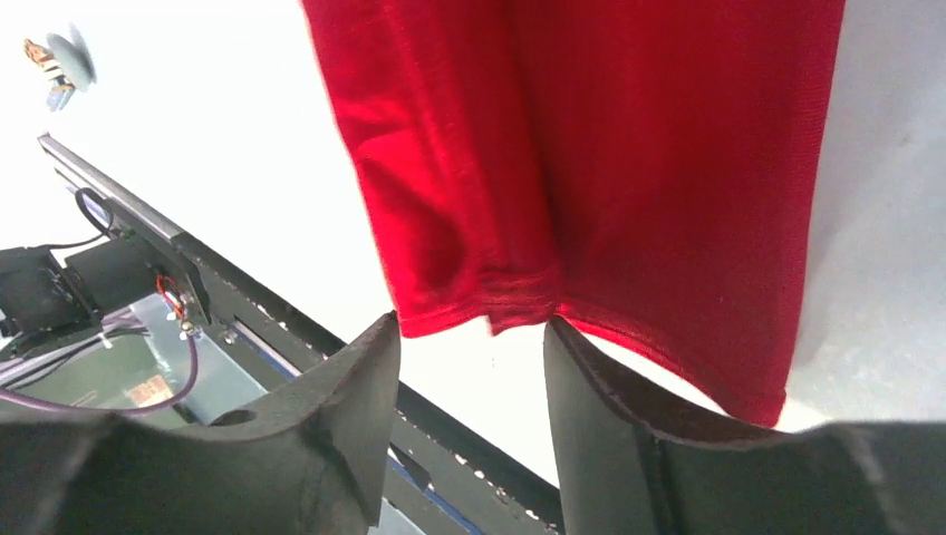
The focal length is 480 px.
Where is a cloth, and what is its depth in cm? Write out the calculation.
Pixel: (582, 136)
Edges: (369, 212), (809, 212)
Apparent size = 809 - 369 = 440 px
True size ≈ 11.3 cm
Depth = focal length * true size / apparent size = 480 * 11.3 / 440 = 12.3 cm
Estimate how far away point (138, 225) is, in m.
0.454
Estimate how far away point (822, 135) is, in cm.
9.3
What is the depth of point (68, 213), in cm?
67.2
